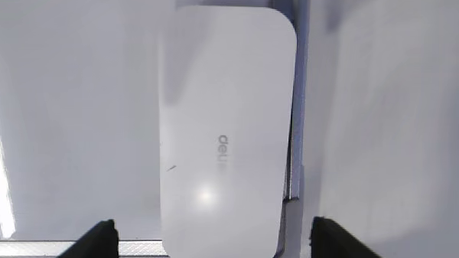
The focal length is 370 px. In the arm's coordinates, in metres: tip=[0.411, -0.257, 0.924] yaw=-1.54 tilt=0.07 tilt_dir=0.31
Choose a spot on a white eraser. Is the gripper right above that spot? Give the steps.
White eraser: at (226, 132)
Where the gripper would land: (212, 170)
Offset right in the image ~ 0.008 m
Offset up in the image ~ 0.019 m
Image right, in the arm's axes = (cos(yaw), sin(yaw)) = (cos(-1.54), sin(-1.54)) = (0.031, -1.000)
Image up, in the arm's axes = (-sin(yaw), cos(yaw)) = (1.000, 0.031)
Move = offset right * image right + offset up * image up = 0.008 * (0.031, -1.000) + 0.019 * (1.000, 0.031) = (0.019, -0.007) m
Target = tip + move = (0.411, -0.257) + (0.019, -0.007) = (0.430, -0.264) m
Length of the move = sqrt(0.019**2 + (-0.007)**2) = 0.02025 m
Lined up (within 0.02 m)? 0.02025 >= 0.02, so no
